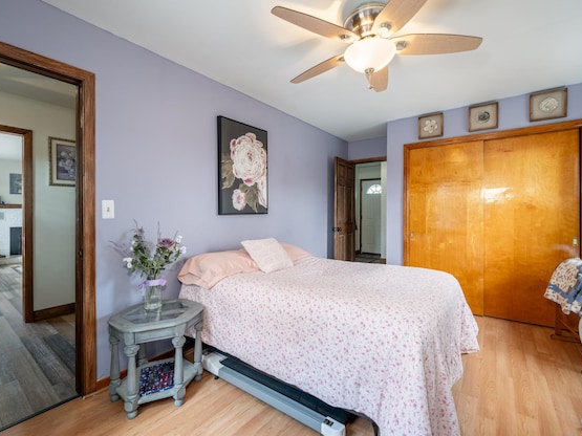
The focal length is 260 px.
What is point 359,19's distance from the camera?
1.56 m

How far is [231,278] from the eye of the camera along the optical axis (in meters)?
2.03

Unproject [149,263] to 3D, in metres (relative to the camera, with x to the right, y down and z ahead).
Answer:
(-0.94, 0.30, 1.79)

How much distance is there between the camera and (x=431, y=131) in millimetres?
3236

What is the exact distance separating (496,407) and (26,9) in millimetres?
3683

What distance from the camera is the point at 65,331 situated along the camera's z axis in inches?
109

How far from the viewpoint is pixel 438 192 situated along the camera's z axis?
326 centimetres

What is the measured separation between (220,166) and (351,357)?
2.02 meters

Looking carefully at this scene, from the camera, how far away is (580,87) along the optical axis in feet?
7.99

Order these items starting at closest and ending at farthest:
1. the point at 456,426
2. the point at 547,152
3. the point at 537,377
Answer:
the point at 456,426, the point at 537,377, the point at 547,152

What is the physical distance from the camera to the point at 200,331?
189 centimetres

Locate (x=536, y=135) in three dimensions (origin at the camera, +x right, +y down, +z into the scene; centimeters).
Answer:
(264, -89, 270)

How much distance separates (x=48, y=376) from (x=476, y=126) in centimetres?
463

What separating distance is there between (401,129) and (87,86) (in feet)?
10.9

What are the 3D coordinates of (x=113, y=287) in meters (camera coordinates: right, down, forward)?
(-1.26, 0.50, 1.94)

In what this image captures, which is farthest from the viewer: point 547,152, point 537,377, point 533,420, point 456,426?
point 547,152

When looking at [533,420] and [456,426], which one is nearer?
[456,426]

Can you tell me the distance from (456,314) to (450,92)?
2272 millimetres

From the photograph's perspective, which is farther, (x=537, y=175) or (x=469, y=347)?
(x=537, y=175)

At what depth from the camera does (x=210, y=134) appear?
2540mm

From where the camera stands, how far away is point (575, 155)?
2515 mm

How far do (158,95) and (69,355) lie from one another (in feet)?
7.59

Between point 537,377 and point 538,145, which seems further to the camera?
point 538,145
